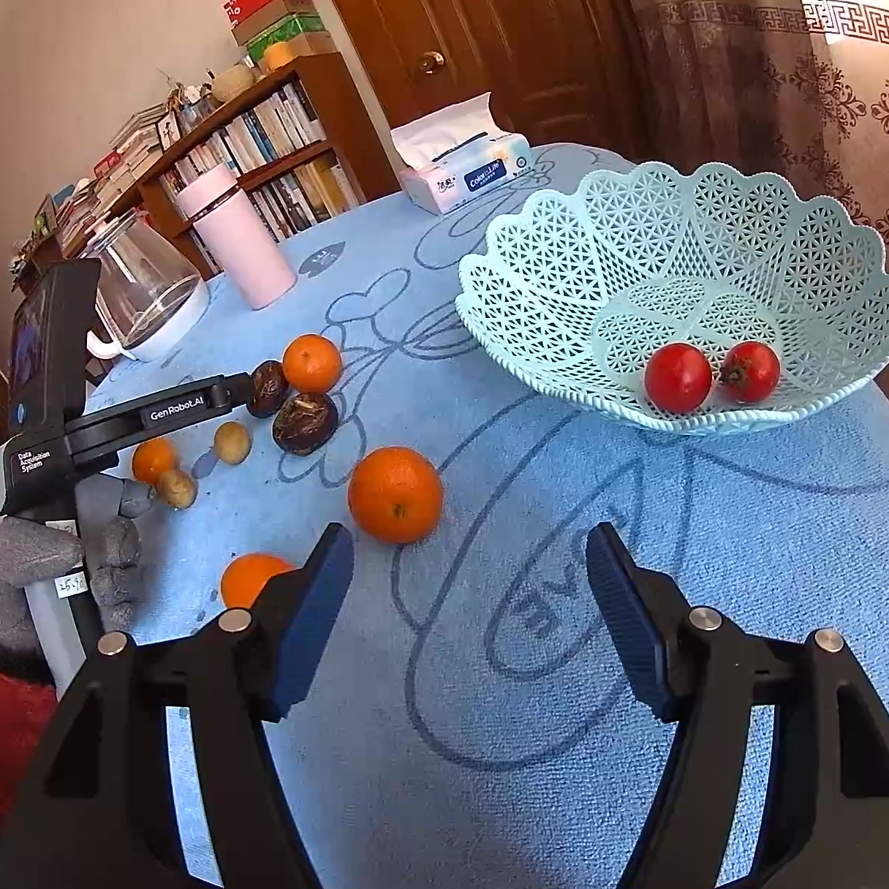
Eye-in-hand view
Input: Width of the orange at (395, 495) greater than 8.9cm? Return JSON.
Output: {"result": false}
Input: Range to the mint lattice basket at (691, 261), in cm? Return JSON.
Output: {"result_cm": 24.2}
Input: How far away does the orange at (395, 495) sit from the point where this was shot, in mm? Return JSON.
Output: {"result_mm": 167}
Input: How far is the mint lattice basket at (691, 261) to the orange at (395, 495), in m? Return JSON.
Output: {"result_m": 0.222}
